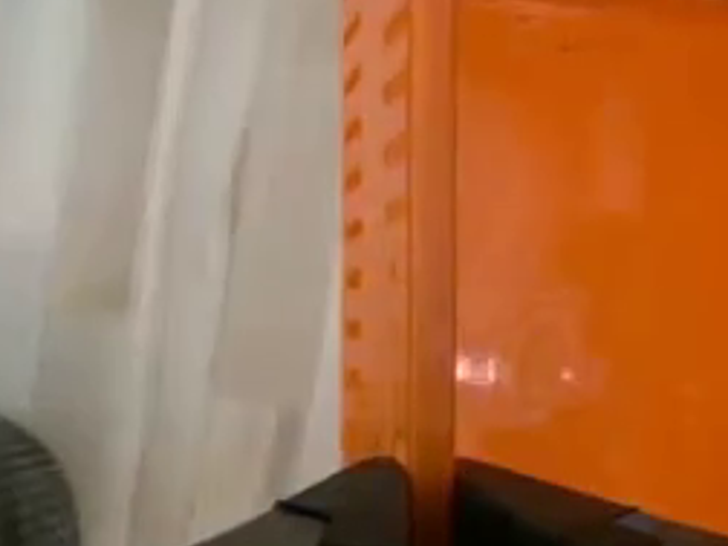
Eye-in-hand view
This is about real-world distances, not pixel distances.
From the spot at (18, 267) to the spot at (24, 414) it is 0.072 m.
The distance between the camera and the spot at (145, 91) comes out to 0.440 m.
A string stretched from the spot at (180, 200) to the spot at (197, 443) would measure 0.111 m.
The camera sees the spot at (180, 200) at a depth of 0.431 m.
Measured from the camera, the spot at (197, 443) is 0.415 m away.
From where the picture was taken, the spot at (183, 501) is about 0.413 m away.
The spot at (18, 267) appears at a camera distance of 0.452 m.
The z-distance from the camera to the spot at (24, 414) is 0.441 m.
